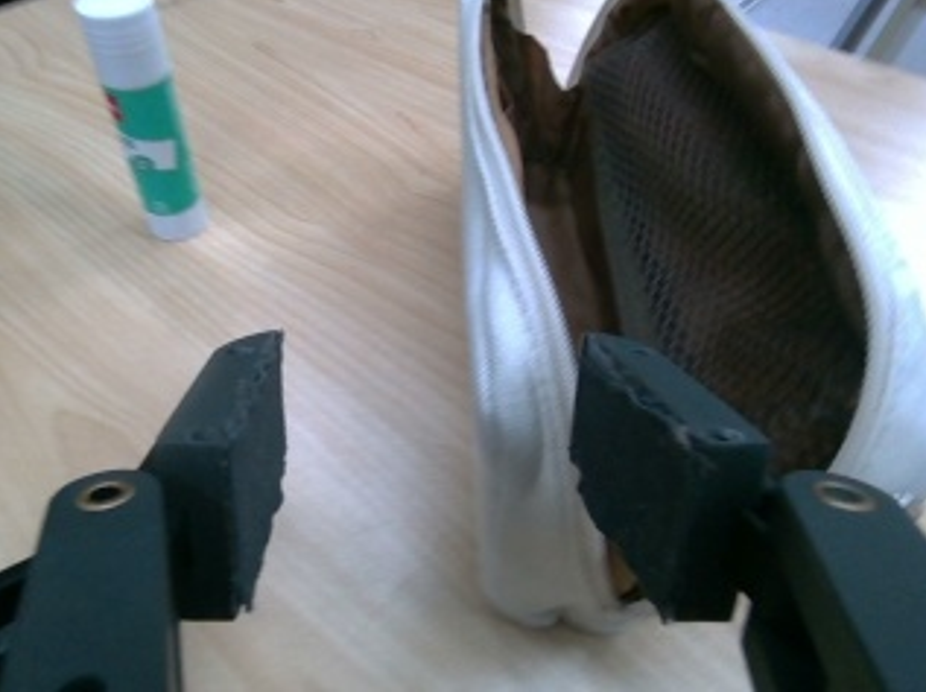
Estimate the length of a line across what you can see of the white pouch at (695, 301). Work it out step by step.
Real size ≈ 6.4 cm
Edges: (468, 314), (914, 290)
Size in pixels = √((914 − 468)² + (314 − 290)²) = 447 px
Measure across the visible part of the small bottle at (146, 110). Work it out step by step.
Real size ≈ 2.4 cm
Edges: (114, 122), (175, 101)
Size in pixels = √((175 − 114)² + (122 − 101)²) = 65 px
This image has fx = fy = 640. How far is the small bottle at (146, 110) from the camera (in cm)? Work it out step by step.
Depth = focal length × real size ÷ size in pixels = 640 × 2.4 ÷ 65 = 23.6 cm
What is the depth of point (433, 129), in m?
0.332
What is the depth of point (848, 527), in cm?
6.1
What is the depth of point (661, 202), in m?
0.188
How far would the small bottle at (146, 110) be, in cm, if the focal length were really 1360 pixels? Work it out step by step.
Depth = focal length × real size ÷ size in pixels = 1360 × 2.4 ÷ 65 = 50.2 cm
